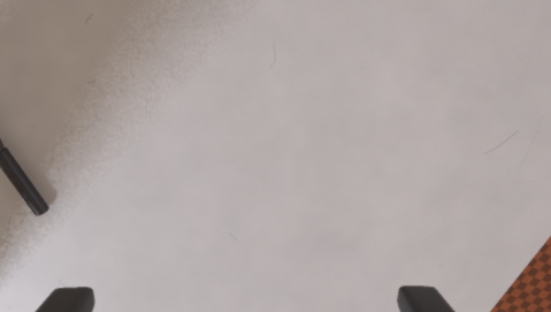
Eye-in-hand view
the depth at point <44, 176>?
1. 11 inches 2. 19 inches
Answer: 1. 11 inches
Distance between point <224, 246> and point <343, 66> please
1. 5 inches 2. 3 inches 3. 11 inches 4. 7 inches
Answer: 1. 5 inches
How far into the scene is point <465, 80>, counting from the camera?
1. 10 inches 2. 16 inches
Answer: 1. 10 inches
How far away from the viewer does point <308, 242> sit?
1. 12 inches 2. 5 inches
Answer: 1. 12 inches
Is point <343, 66> less than 4 inches away from where the picture was taken?
1. No 2. Yes
Answer: 1. No
Distance of point <258, 114> from the lens?
1. 22 inches 2. 10 inches
Answer: 2. 10 inches
